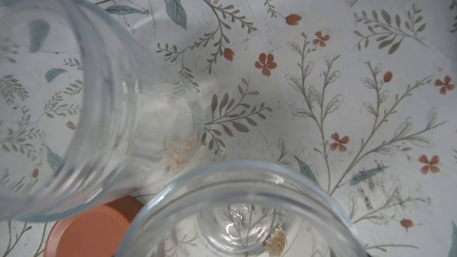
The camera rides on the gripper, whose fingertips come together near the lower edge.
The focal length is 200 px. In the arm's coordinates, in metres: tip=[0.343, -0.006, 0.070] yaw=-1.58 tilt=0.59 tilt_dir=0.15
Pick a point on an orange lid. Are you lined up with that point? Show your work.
Orange lid: pixel (85, 237)
Going straight down, the gripper lands at: (253, 211)
Error right in the picture ≈ -0.127 m
Error up in the picture ≈ -0.020 m
Picture right, in the arm's axes = (cos(yaw), sin(yaw)) = (cos(-1.58), sin(-1.58)) = (-0.009, -1.000)
Picture up, in the arm's axes = (-sin(yaw), cos(yaw)) = (1.000, -0.009)
Move = error right × picture right + error up × picture up = -0.127 × (-0.009, -1.000) + (-0.020) × (1.000, -0.009) = (-0.019, 0.127) m
Target = tip + move = (0.343, -0.006) + (-0.019, 0.127) = (0.324, 0.121) m
Distance to move = √((-0.019)² + 0.127²) = 0.128 m
Lined up (within 0.02 m)? 0.128 ≥ 0.02, so no
